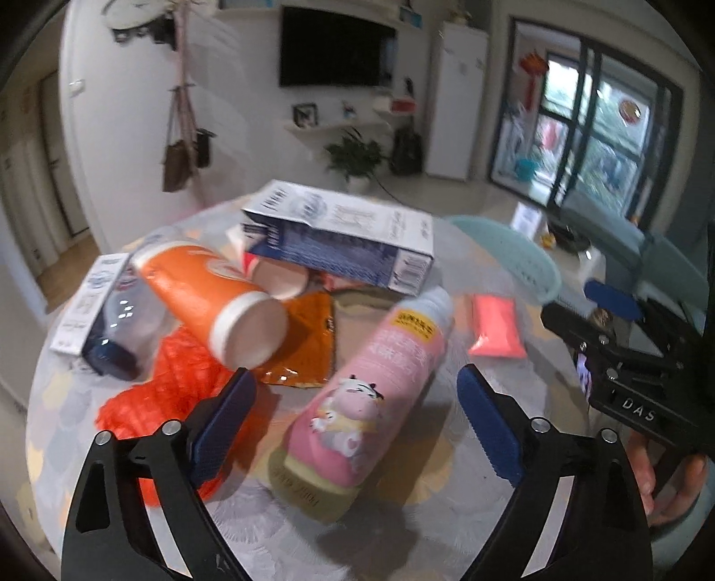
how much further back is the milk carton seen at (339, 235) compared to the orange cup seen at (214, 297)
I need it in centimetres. 2.4
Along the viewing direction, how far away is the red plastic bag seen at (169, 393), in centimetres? 12.8
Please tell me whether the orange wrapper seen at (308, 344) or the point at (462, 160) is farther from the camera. point at (462, 160)
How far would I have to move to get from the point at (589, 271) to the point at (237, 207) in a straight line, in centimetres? 133.3
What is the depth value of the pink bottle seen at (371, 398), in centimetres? 12.8
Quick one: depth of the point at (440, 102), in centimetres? 204.1
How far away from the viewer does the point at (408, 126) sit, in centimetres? 230.2
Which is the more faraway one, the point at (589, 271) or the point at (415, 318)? point at (589, 271)
